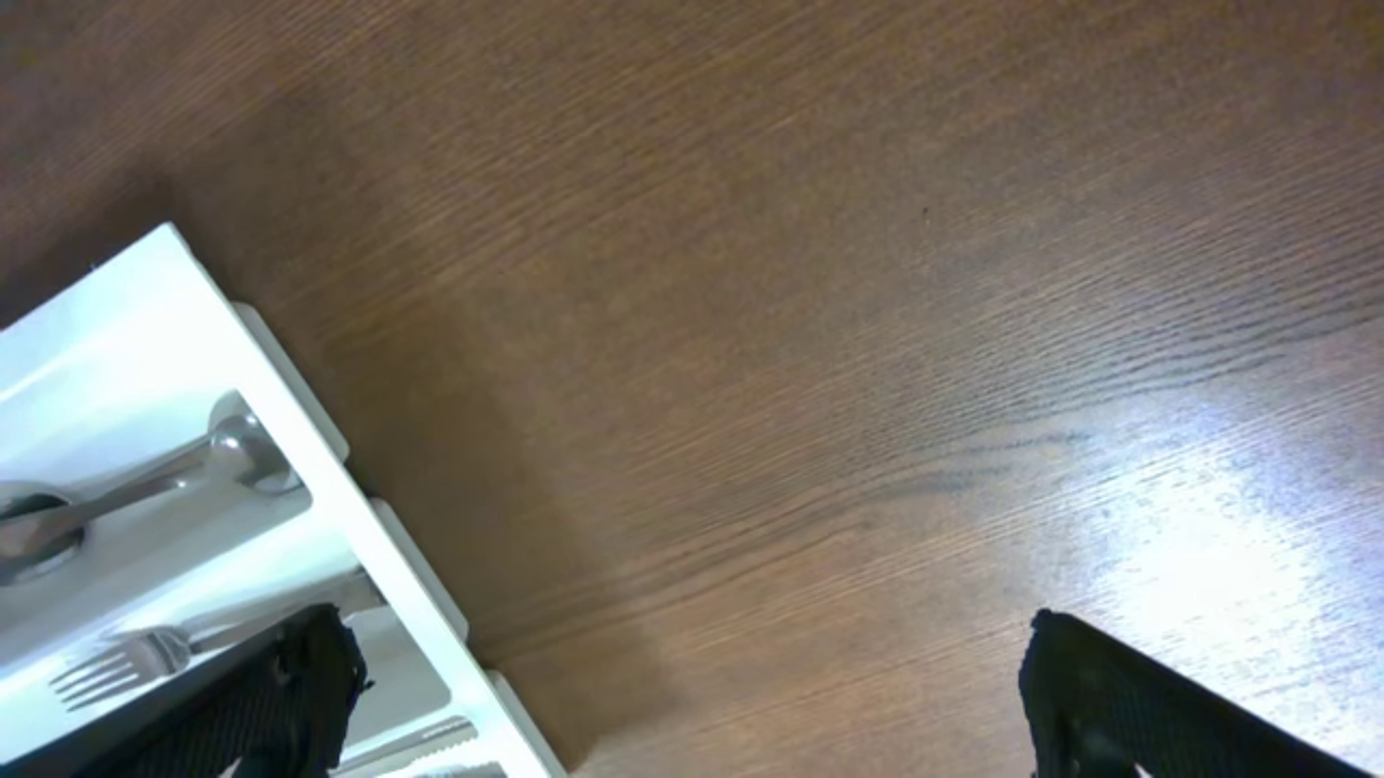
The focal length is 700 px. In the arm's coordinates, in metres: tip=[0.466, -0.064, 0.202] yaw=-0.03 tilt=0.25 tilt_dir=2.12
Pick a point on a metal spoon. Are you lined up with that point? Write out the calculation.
Metal spoon: pixel (238, 454)
Going straight down, the gripper lands at: (756, 362)
Error right in the image ≈ -0.235 m
Error up in the image ≈ -0.048 m
Image right, in the arm's axes = (cos(yaw), sin(yaw)) = (cos(-0.03), sin(-0.03)) = (1.000, -0.030)
Image up, in the arm's axes = (-sin(yaw), cos(yaw)) = (0.030, 1.000)
Move = error right * image right + error up * image up = -0.235 * (1.000, -0.030) + (-0.048) * (0.030, 1.000) = (-0.236, -0.041) m
Goal = tip + move = (0.466, -0.064) + (-0.236, -0.041) = (0.230, -0.105) m
Length of the move = sqrt((-0.236)^2 + (-0.041)^2) = 0.240 m
Lined up (within 0.02 m)? 0.240 >= 0.02, so no
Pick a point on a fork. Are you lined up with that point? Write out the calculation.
Fork: pixel (152, 655)
Going straight down, the gripper lands at: (756, 362)
Error right in the image ≈ -0.289 m
Error up in the image ≈ -0.150 m
Image right, in the arm's axes = (cos(yaw), sin(yaw)) = (cos(-0.03), sin(-0.03)) = (1.000, -0.030)
Image up, in the arm's axes = (-sin(yaw), cos(yaw)) = (0.030, 1.000)
Move = error right * image right + error up * image up = -0.289 * (1.000, -0.030) + (-0.150) * (0.030, 1.000) = (-0.293, -0.141) m
Goal = tip + move = (0.466, -0.064) + (-0.293, -0.141) = (0.173, -0.205) m
Length of the move = sqrt((-0.293)^2 + (-0.141)^2) = 0.325 m
Lined up (within 0.02 m)? 0.325 >= 0.02, so no
